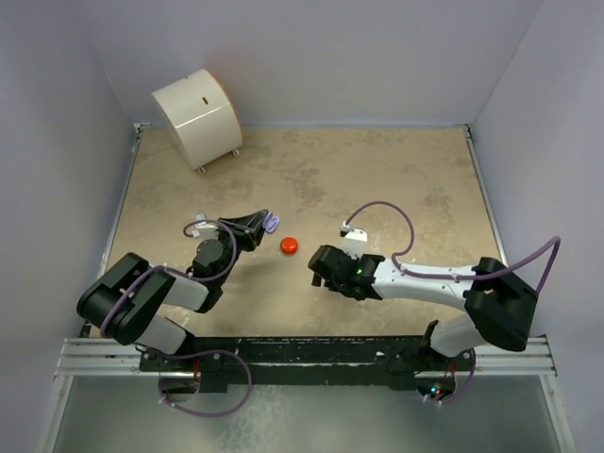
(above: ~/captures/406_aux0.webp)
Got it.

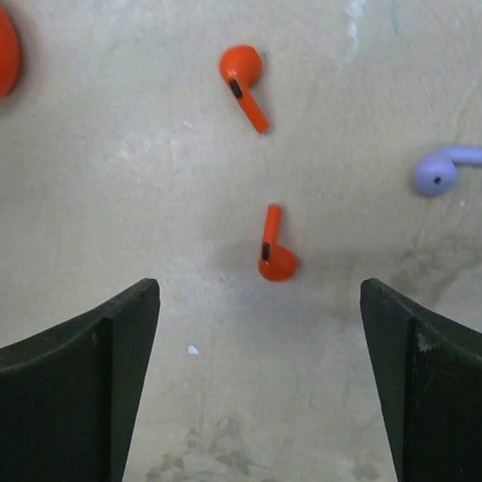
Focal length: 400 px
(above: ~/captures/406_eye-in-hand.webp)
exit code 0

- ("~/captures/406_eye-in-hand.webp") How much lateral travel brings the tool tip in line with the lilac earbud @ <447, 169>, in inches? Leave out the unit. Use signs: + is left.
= -2.7
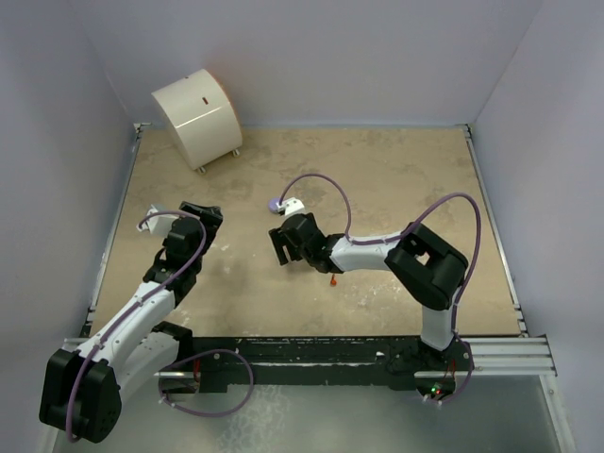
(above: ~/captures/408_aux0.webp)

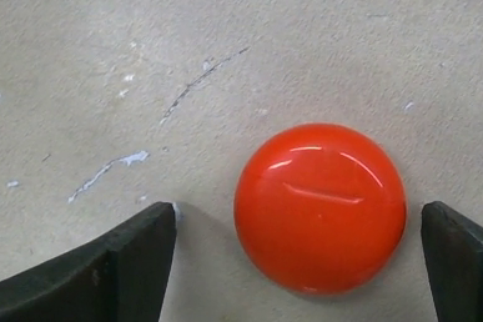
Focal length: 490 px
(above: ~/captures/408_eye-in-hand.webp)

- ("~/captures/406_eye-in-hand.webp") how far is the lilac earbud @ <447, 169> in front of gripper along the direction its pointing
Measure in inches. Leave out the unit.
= 1.2
